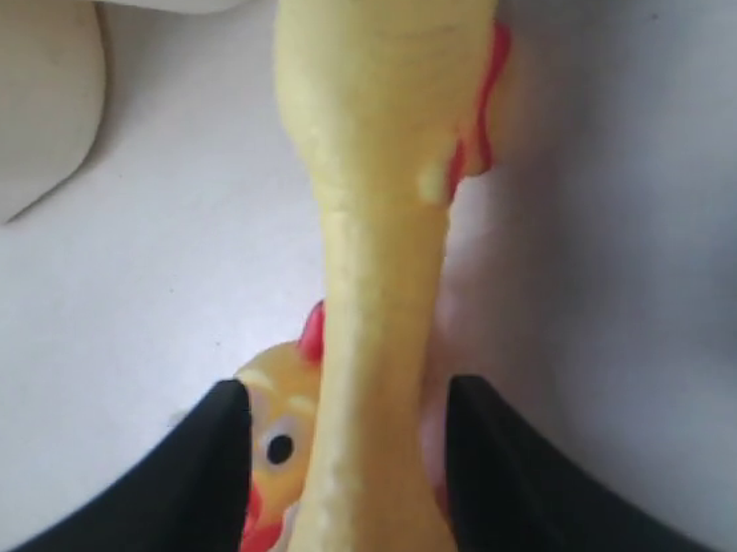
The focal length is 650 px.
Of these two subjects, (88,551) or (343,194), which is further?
(343,194)

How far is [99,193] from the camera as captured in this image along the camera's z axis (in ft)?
0.85

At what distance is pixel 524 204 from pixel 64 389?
23.3 centimetres

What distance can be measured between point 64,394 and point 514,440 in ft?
0.85

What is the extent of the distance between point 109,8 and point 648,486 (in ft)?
0.76

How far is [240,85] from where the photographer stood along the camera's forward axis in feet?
0.67

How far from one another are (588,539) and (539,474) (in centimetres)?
1.5

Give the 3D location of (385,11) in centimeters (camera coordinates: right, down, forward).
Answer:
(0.3, -4.8, 11.7)

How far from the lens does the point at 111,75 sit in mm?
244

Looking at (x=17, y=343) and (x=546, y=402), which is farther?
(x=17, y=343)

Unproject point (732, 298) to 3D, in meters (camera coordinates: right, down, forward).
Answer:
(0.072, 0.004, 0.133)

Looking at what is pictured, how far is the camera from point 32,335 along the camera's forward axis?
1.006ft

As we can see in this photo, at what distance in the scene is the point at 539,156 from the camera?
0.496 feet

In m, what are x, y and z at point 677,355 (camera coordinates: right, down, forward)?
(0.064, 0.016, 0.140)

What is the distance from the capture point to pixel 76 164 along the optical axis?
25.5 cm

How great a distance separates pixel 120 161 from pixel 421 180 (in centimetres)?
16.1

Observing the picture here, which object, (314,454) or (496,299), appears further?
(496,299)

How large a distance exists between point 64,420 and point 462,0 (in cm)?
26.1

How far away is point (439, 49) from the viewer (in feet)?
0.41

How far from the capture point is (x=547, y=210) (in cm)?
15.2

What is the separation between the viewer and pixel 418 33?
120 mm

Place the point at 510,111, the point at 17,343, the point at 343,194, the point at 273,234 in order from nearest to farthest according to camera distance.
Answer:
the point at 343,194
the point at 510,111
the point at 273,234
the point at 17,343

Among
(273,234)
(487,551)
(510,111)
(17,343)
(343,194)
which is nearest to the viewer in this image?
(487,551)
